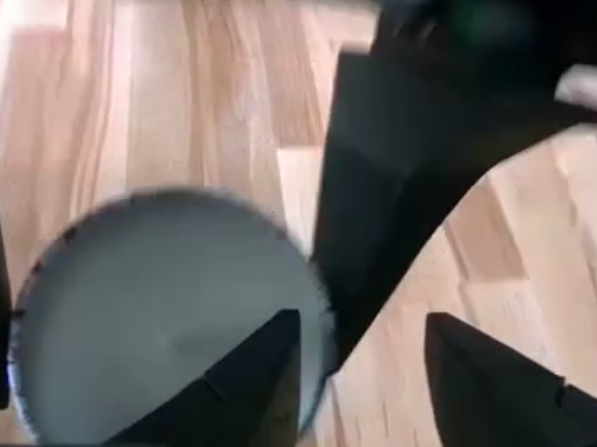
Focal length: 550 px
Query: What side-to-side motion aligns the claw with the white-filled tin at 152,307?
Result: left: 1.6 inches
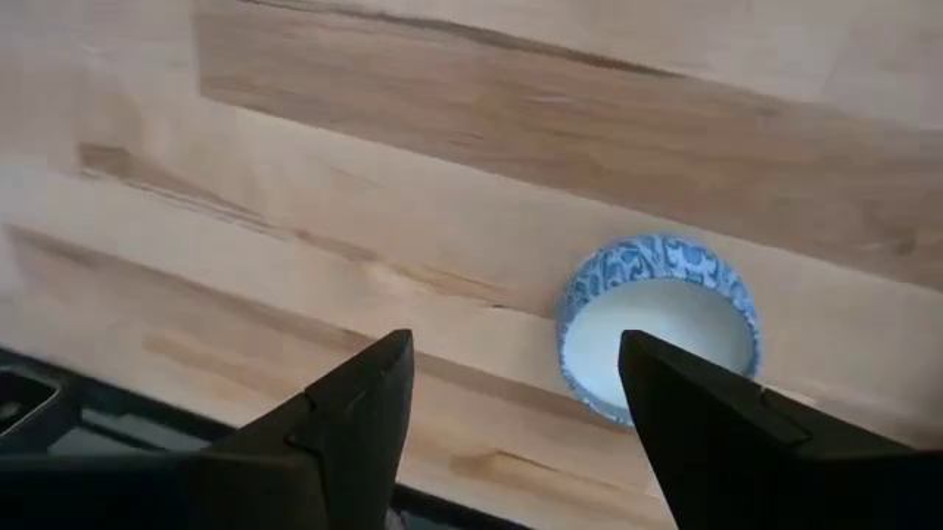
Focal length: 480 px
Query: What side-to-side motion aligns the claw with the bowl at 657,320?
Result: right: 1.7 inches
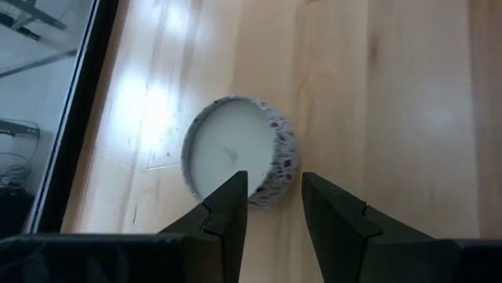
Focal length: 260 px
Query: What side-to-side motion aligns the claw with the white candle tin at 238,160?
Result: left: 0.7 inches
